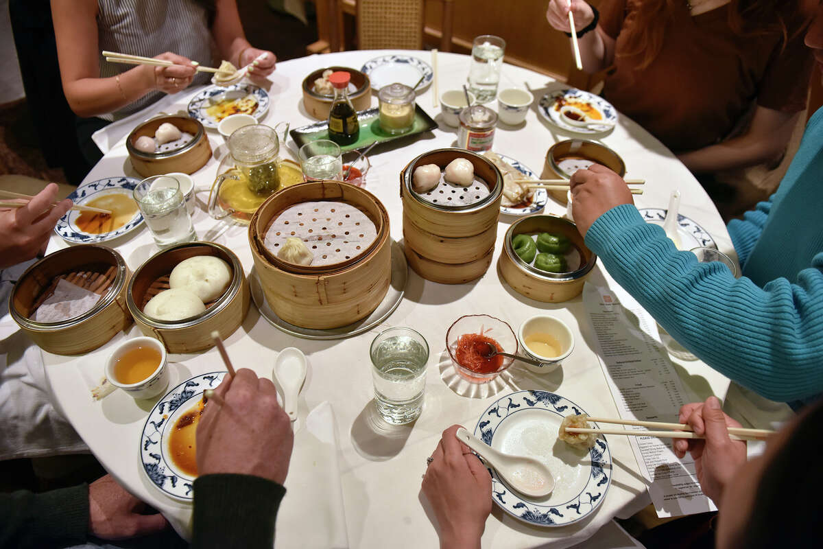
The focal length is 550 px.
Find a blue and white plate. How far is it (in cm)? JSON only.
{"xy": [543, 445], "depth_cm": 62.1}
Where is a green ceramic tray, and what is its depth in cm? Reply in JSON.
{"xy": [366, 129], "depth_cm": 101.2}
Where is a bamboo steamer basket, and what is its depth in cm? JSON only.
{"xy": [330, 281], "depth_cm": 66.1}
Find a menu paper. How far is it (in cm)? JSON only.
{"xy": [645, 394], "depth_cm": 67.7}
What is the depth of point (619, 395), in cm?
67.5
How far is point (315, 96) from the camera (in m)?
1.036
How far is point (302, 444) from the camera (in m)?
0.614
